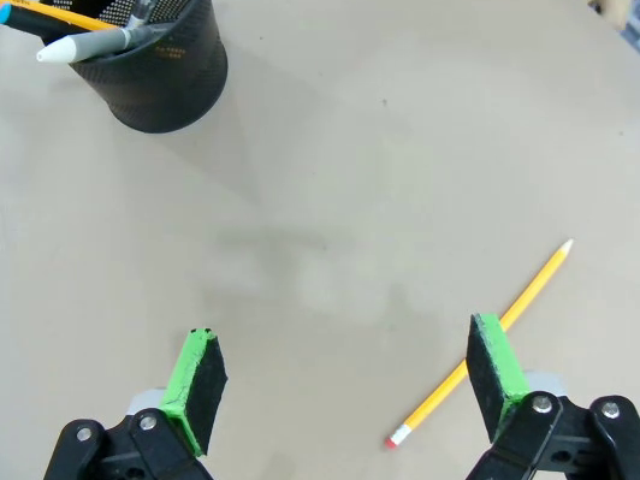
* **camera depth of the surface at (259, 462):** 24 centimetres.
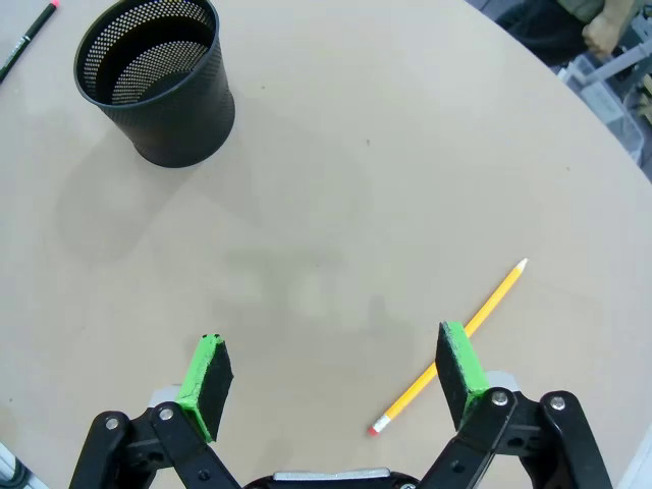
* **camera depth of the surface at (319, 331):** 25 centimetres.
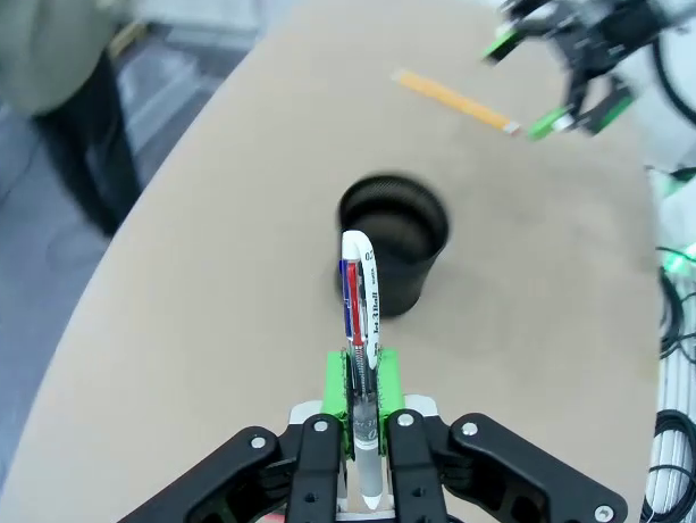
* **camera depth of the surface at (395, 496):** 8 centimetres.
